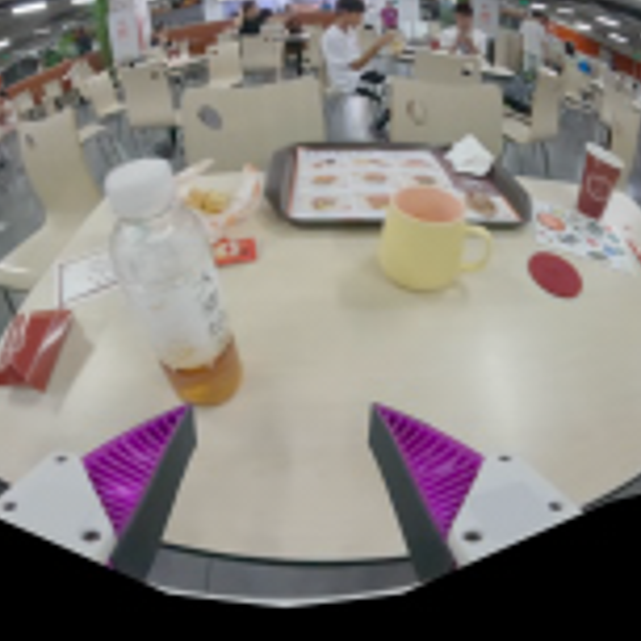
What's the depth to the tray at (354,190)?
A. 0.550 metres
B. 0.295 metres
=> A. 0.550 metres
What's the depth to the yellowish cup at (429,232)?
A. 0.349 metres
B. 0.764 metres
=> A. 0.349 metres
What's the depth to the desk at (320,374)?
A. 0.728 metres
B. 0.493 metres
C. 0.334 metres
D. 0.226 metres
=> C. 0.334 metres
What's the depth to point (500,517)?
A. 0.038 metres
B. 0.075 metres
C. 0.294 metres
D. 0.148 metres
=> B. 0.075 metres
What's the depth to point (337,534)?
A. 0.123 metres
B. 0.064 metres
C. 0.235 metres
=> C. 0.235 metres
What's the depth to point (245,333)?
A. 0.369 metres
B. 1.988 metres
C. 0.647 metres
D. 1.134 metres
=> A. 0.369 metres
